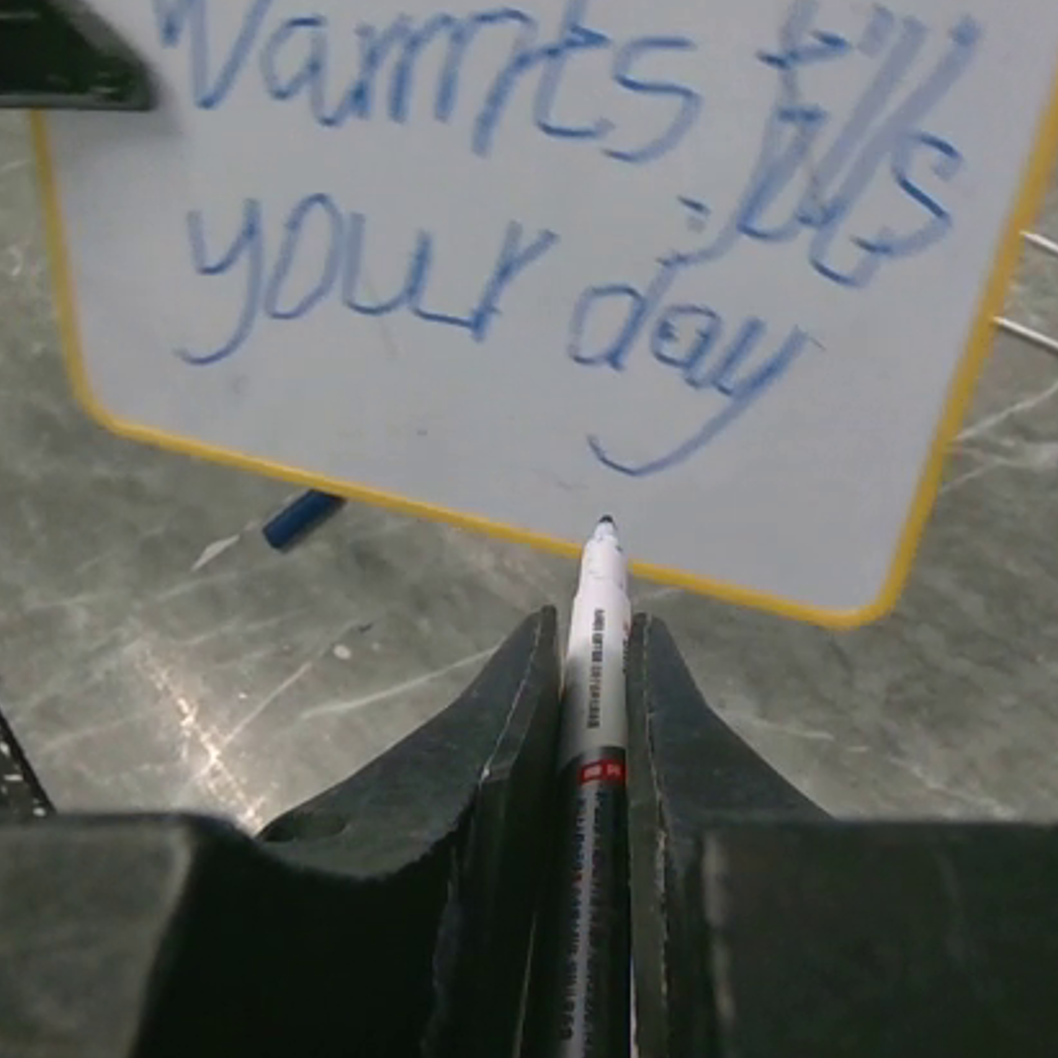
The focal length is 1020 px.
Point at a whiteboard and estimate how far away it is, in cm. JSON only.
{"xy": [518, 220], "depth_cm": 29.3}
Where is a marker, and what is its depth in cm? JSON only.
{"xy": [575, 1038], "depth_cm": 9.0}
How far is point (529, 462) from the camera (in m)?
0.329
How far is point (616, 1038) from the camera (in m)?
0.091
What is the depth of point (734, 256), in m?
0.285
